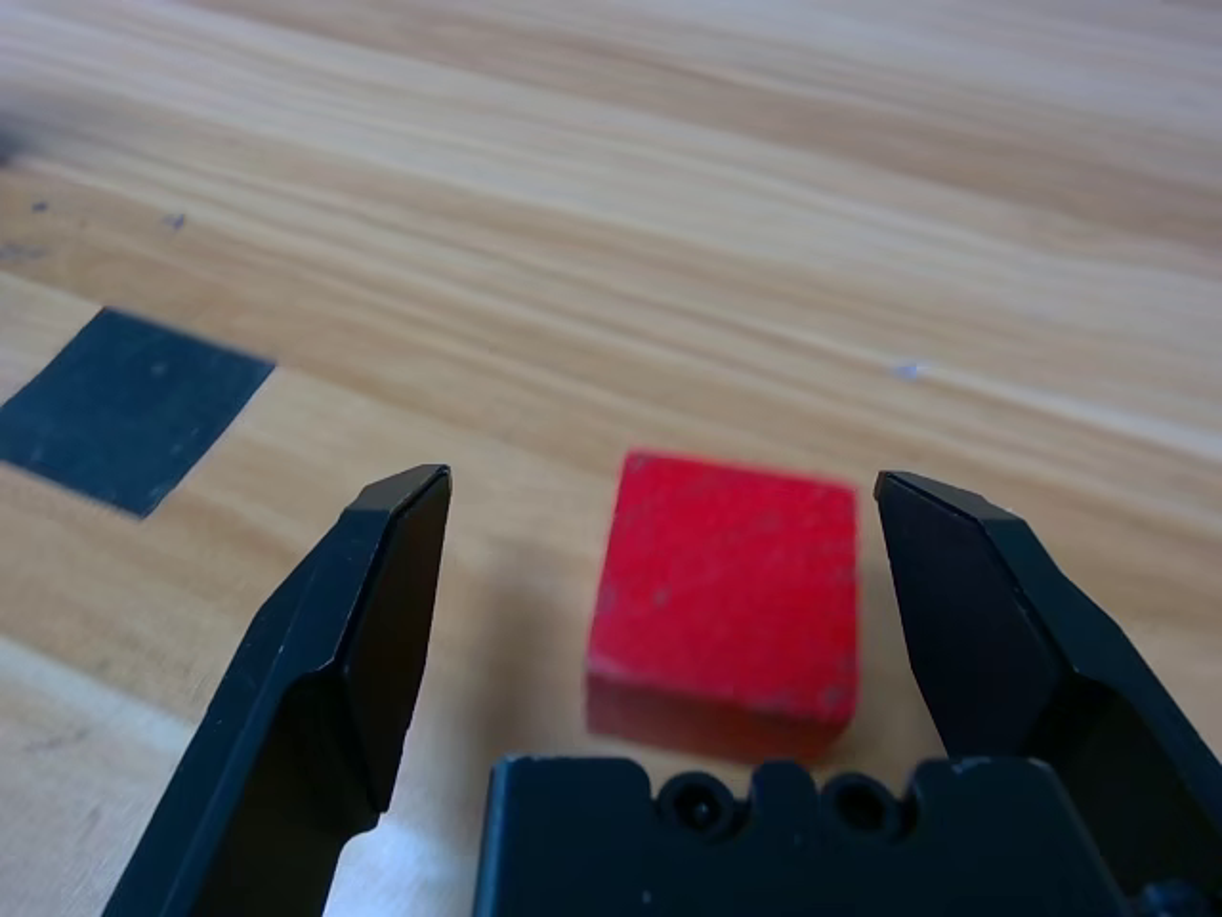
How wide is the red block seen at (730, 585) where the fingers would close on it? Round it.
4 cm
